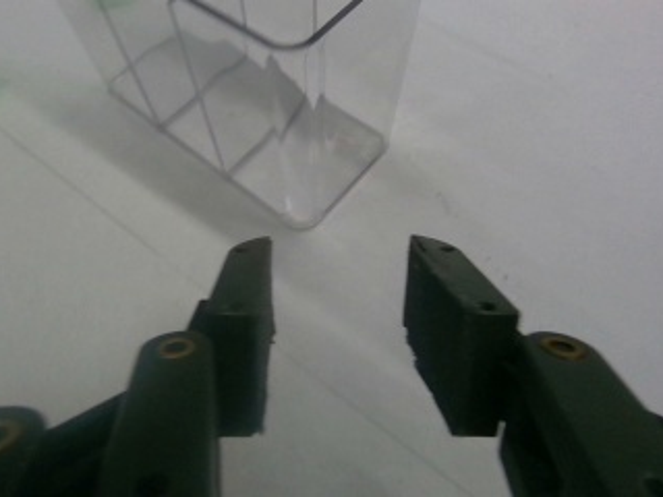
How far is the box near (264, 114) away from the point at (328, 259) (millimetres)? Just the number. 61
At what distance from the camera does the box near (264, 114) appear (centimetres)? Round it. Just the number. 14
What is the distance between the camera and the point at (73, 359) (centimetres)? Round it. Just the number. 15
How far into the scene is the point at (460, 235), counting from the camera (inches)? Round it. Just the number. 7
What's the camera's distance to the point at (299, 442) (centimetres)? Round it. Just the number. 15
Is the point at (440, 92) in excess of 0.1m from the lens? yes
